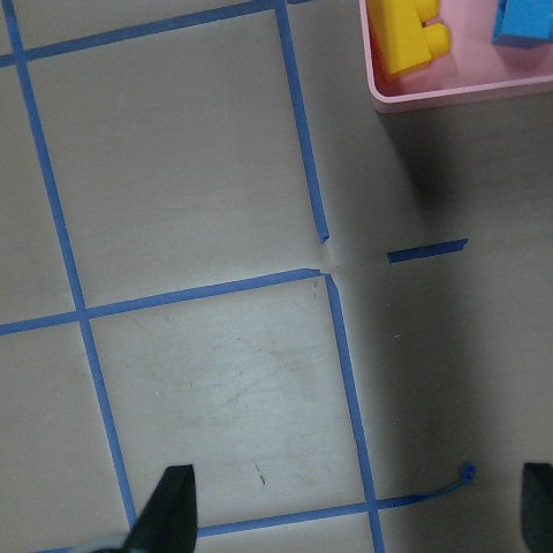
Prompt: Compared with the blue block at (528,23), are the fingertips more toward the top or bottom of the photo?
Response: bottom

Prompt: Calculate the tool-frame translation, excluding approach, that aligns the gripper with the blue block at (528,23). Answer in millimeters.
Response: right 152; up 230

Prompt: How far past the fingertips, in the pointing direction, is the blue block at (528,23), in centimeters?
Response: 29.5

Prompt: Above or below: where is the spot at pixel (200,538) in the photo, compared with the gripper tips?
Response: below

